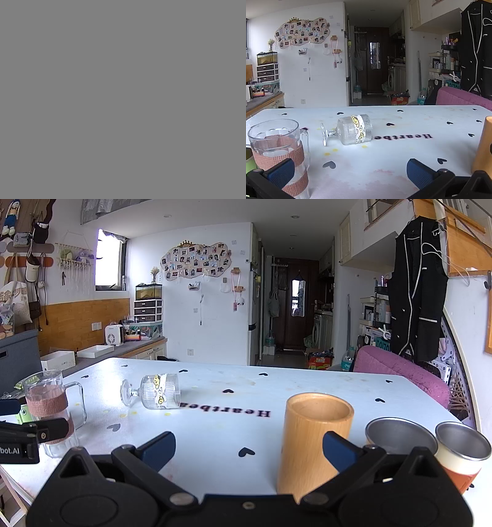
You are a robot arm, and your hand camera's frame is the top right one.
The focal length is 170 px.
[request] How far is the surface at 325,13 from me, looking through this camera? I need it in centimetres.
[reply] 245.9cm
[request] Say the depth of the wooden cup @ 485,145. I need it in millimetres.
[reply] 269mm
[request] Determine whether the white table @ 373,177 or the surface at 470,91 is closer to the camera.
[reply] the white table @ 373,177
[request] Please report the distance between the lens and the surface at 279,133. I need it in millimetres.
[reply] 223mm
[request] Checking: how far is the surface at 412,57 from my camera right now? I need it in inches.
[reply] 105.2in
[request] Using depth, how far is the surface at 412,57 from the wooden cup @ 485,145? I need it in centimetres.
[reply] 257.2cm
